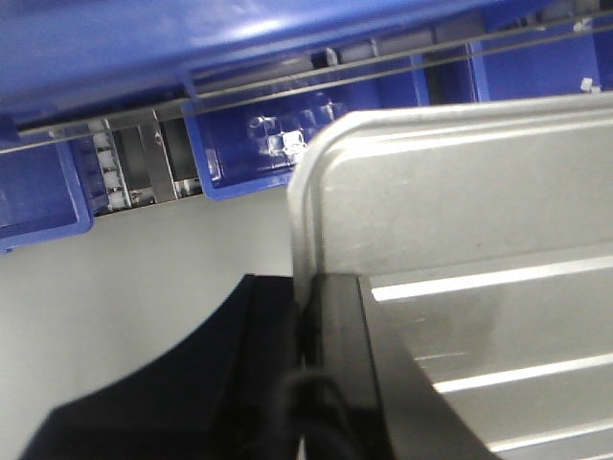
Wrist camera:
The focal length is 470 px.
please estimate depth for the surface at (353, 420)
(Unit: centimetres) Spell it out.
Seven centimetres.
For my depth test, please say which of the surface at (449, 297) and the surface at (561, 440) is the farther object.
The surface at (561, 440).
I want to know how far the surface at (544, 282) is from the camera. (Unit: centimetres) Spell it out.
Fifteen centimetres.
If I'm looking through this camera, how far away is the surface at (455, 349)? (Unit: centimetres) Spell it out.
Sixteen centimetres.
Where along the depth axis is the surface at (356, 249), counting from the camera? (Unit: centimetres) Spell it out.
Thirteen centimetres.
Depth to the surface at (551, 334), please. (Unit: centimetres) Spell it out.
Sixteen centimetres.
